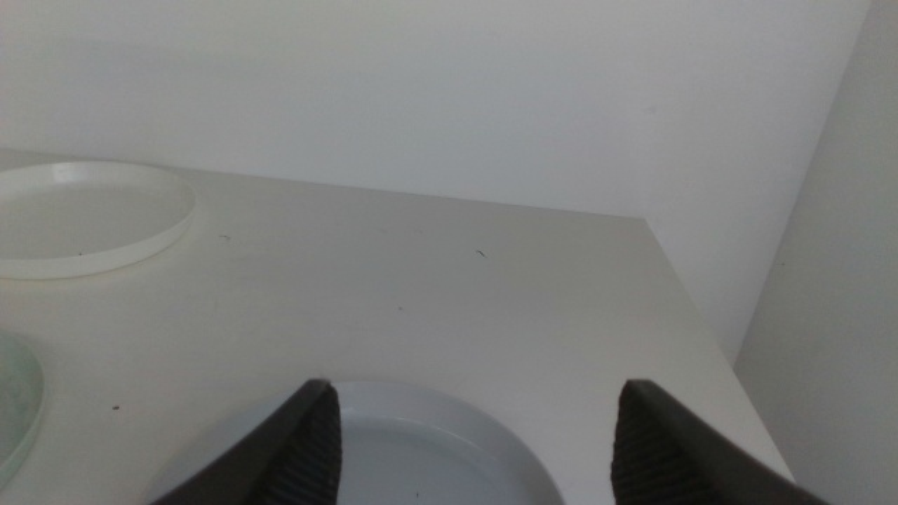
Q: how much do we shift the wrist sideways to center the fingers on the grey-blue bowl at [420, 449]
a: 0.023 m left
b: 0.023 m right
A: a: 0.023 m left
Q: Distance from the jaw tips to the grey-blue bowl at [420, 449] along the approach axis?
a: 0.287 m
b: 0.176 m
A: b: 0.176 m
